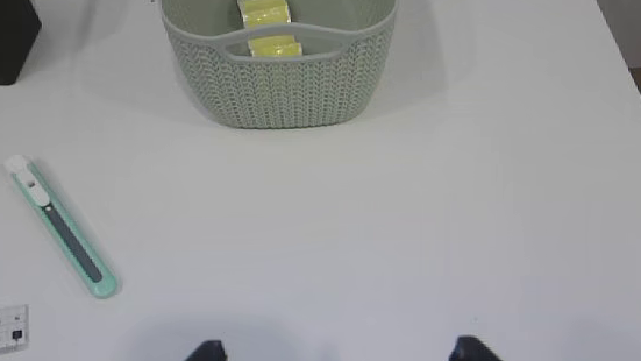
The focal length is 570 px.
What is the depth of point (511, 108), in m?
0.437
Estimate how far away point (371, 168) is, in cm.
40.3
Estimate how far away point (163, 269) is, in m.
0.356
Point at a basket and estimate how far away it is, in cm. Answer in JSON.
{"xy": [342, 15], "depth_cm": 49.2}
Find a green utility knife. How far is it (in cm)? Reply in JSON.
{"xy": [97, 275], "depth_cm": 34.5}
